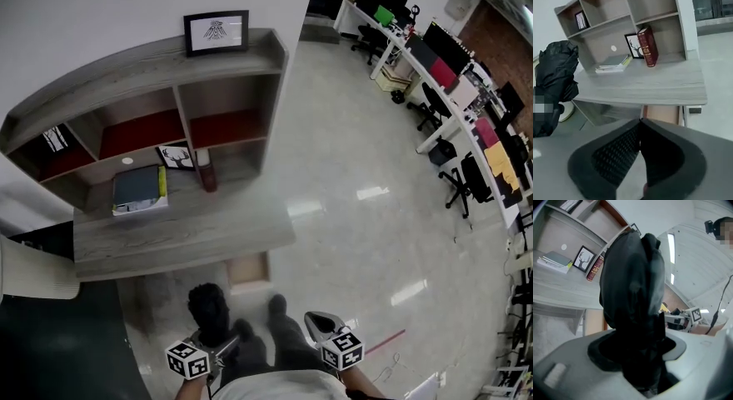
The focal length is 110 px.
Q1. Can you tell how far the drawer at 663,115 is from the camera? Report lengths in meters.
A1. 0.575

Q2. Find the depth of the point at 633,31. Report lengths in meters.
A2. 0.689

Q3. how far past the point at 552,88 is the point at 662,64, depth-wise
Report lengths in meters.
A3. 0.424

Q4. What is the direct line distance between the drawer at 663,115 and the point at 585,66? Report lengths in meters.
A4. 0.825

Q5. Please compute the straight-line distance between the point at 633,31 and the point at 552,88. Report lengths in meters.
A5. 0.672

